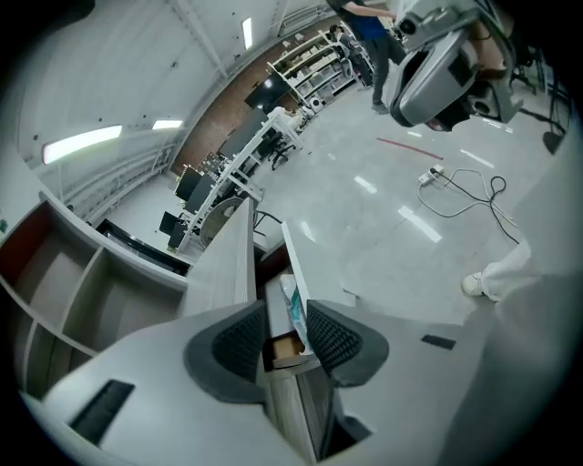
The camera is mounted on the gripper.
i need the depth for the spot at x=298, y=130 10.1ft
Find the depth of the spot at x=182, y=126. 9.2ft
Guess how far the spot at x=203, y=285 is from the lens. 0.8ft
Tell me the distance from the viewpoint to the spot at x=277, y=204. 6.8ft
